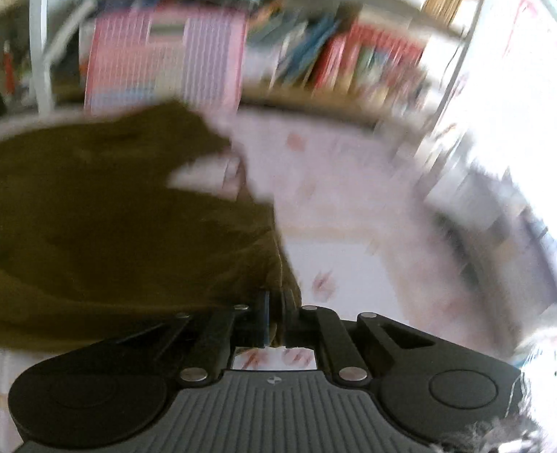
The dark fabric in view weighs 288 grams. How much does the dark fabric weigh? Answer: 288 grams
If I drew a straight line from point (x=341, y=235) to point (x=198, y=359), how long would it be? Give it in centimeters. Roughly is fine. Leave out the unit. Answer: 27
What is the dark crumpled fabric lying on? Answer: It is lying on a pale surface with a faint pinkish pattern.
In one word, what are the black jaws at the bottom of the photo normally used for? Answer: Gripping
In this picture, how far from the camera is the point seen at (x=347, y=62)? Give it in centimeters. Roughly is fine. Leave out the unit. Answer: 57
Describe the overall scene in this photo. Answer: A dark, crumpled cloth lies on a pale surface with a faint pinkish pattern, with black gripper jaws in front of it. Behind it is a blurry row of colorful items, including a pink-and-white panel, and more blurry items sit along the right side near a bright area.
The point seen at (x=347, y=62) from point (x=194, y=411), distance? Give it in centimeters. Roughly is fine. Leave out the unit. Answer: 71
Give me the difference in range between point (x=415, y=85) and point (x=341, y=235), the first being farther. Give it in centimeters. Roughly is fine. Leave out the unit. Answer: 21
